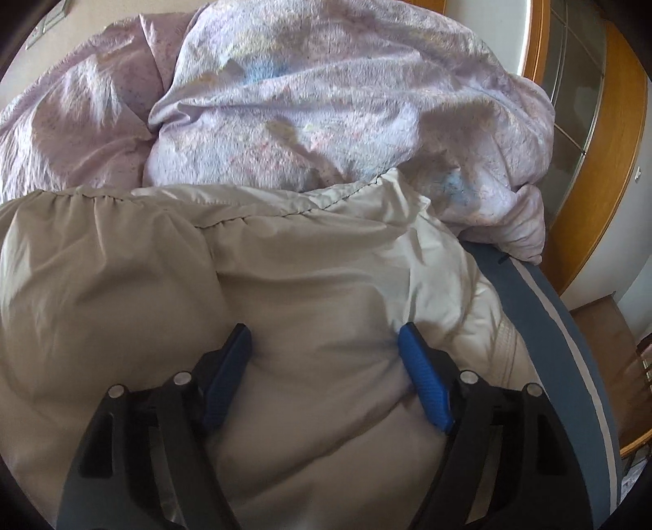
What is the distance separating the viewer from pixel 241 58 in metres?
0.162

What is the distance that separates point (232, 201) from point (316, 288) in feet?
0.269

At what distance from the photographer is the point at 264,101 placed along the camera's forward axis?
0.181m

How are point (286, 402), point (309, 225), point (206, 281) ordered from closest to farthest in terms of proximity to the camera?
1. point (286, 402)
2. point (206, 281)
3. point (309, 225)

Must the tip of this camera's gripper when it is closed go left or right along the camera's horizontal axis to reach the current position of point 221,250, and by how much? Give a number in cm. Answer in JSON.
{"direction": "left", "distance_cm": 5.6}

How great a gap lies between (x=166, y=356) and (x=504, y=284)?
0.356 m

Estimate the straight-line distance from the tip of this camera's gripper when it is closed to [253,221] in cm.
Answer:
7.6

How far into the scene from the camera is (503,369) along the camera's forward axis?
100 mm

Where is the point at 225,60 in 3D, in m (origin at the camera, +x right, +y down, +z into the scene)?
(-0.093, -0.192, 0.161)

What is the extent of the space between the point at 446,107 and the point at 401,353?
22.0cm

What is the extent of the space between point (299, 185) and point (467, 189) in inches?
7.51

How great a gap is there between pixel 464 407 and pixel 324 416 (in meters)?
0.052

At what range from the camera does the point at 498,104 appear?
7.95 inches

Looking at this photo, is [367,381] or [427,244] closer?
[367,381]

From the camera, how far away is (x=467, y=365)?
0.103 metres

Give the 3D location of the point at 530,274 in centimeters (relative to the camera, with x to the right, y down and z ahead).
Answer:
(32.6, 1.4, 29.9)

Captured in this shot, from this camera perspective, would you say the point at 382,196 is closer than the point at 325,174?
Yes

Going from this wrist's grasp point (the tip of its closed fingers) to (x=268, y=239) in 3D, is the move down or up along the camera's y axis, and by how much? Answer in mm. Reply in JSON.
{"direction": "up", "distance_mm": 50}

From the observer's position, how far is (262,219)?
141 millimetres

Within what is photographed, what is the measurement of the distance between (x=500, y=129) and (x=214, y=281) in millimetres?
339

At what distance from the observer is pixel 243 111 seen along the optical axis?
0.189m

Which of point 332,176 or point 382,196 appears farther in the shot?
point 332,176

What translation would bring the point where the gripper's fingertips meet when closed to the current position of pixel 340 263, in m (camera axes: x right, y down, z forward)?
(0.007, -0.037, 0.003)

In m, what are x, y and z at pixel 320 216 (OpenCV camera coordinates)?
(-0.003, -0.029, 0.143)

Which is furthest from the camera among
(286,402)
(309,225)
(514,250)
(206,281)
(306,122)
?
(514,250)

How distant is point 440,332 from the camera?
11.3cm

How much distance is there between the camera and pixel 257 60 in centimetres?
16.5
